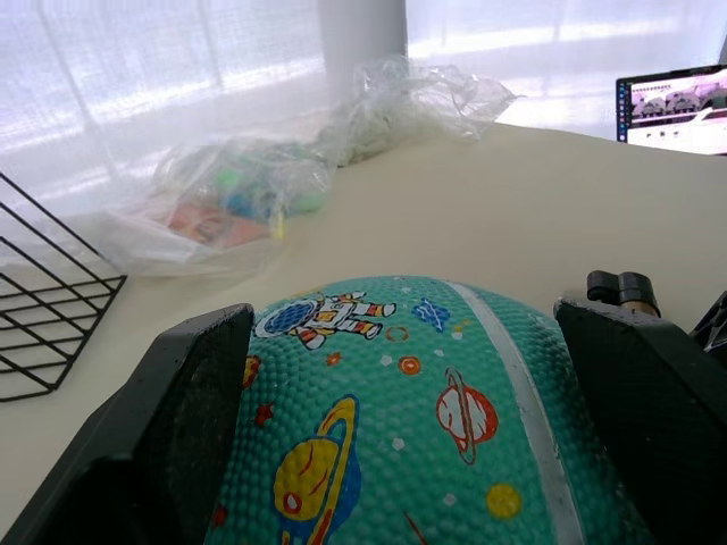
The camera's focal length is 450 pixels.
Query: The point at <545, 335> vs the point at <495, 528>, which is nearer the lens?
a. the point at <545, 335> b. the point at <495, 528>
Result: b.
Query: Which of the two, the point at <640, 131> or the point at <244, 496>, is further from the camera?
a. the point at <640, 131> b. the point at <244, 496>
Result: a.
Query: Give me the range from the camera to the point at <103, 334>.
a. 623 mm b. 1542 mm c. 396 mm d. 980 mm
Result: c.
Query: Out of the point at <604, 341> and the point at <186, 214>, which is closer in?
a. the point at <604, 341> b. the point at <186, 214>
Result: a.
